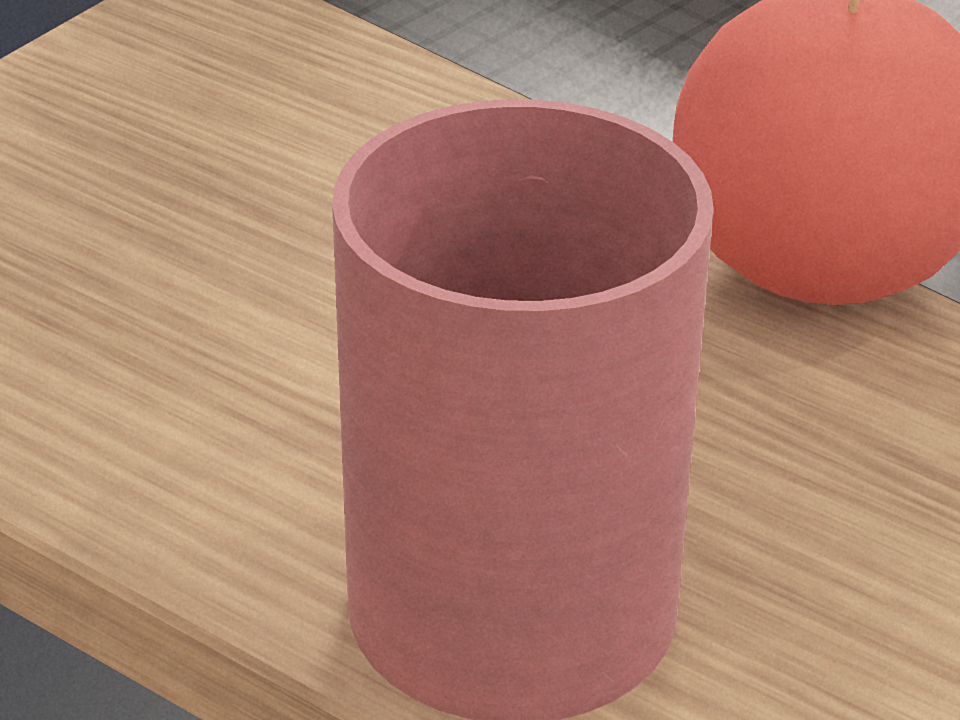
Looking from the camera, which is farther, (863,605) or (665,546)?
(863,605)

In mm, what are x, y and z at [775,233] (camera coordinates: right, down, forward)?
(72, -31, 539)

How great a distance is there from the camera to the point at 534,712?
1.504 feet

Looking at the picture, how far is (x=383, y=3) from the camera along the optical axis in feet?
2.310

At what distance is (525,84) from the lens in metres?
0.665

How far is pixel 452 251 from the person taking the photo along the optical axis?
46.8cm

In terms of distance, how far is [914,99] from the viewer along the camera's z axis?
529mm

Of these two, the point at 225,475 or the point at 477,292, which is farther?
the point at 225,475

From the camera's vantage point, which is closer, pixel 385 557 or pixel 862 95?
pixel 385 557

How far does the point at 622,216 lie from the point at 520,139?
26 mm

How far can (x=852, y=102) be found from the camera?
1.727ft

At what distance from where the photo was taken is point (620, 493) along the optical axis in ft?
1.407

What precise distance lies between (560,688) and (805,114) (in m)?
0.159

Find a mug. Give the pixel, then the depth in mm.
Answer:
(518,405), 408 mm

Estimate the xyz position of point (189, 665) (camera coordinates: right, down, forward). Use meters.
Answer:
(-0.064, 0.068, 0.489)

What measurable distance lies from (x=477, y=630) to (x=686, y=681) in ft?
0.175

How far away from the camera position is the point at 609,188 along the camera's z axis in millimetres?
455

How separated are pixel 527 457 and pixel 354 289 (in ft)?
0.149
